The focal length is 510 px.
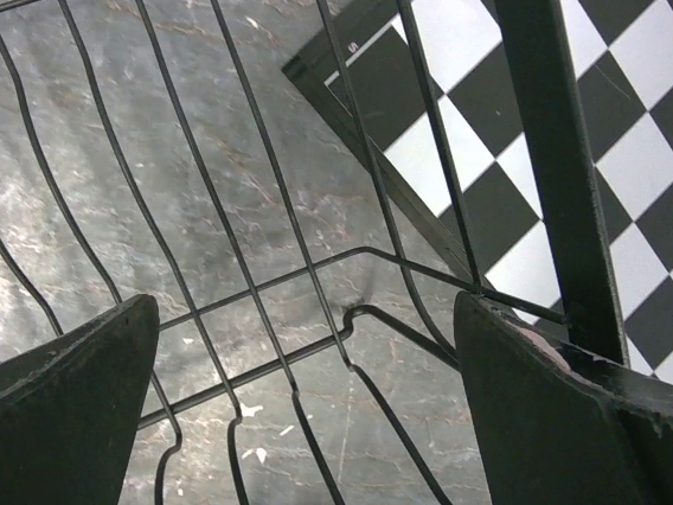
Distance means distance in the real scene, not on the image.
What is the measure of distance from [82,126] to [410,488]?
9.59 inches

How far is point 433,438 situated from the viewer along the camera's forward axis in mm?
279

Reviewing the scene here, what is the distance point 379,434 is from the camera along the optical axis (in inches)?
10.62

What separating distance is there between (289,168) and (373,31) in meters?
0.070

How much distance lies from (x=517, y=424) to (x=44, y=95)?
0.207 m

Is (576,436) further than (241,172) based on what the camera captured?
No

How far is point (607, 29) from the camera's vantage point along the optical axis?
0.731 feet

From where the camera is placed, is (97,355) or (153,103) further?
(153,103)

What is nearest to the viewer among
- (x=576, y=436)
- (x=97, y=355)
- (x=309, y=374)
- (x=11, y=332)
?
(x=576, y=436)

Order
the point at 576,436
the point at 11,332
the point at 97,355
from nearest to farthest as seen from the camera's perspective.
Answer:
1. the point at 576,436
2. the point at 97,355
3. the point at 11,332

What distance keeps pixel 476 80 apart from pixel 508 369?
139mm

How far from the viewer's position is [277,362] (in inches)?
9.72

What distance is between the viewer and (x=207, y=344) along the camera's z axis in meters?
0.232

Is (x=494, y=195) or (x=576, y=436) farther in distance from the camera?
(x=494, y=195)

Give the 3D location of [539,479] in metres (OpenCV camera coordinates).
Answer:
(0.037, 0.042, 0.097)

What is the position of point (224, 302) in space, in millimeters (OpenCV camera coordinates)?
(-52, 23, 233)

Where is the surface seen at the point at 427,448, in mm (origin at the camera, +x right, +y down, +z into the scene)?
(48, 105, 279)

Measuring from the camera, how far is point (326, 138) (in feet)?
0.770

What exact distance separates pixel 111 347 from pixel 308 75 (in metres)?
0.130

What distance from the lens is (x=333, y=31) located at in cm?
18.8

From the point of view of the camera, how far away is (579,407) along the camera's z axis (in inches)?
3.24

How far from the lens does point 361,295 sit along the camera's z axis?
253 millimetres

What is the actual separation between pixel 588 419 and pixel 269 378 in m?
0.185
